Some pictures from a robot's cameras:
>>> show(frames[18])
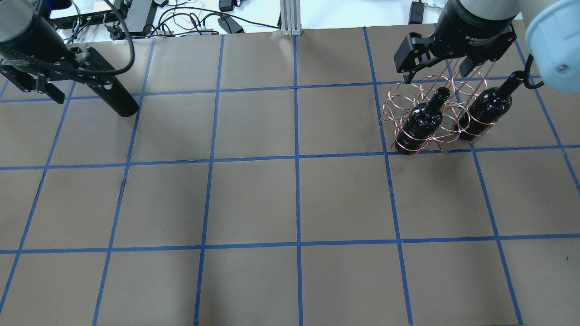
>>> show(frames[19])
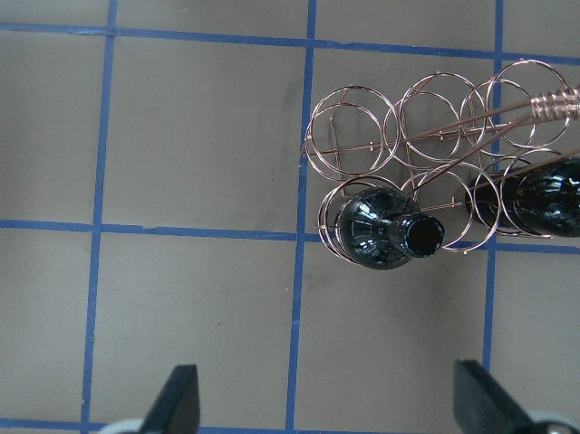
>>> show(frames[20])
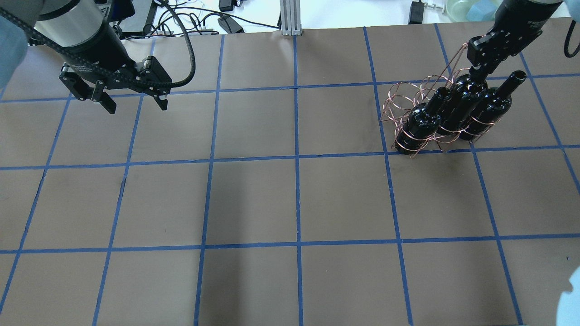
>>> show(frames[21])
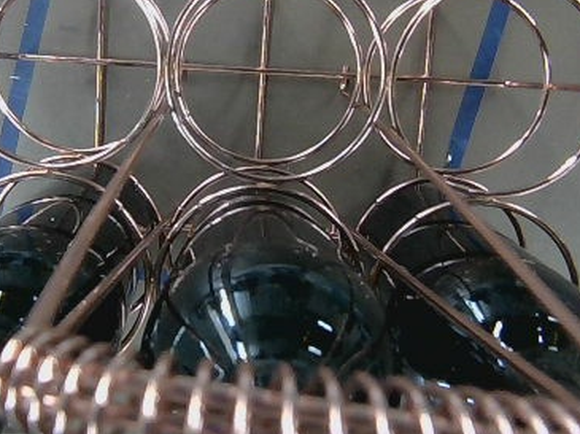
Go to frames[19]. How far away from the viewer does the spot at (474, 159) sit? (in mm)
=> approximately 520 mm
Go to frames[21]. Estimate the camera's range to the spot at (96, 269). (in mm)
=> approximately 260 mm
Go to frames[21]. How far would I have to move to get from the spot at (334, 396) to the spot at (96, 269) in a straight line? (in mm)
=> approximately 183 mm
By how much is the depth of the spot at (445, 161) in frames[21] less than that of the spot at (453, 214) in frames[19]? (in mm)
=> 106 mm
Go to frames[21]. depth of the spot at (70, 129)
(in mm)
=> approximately 393 mm
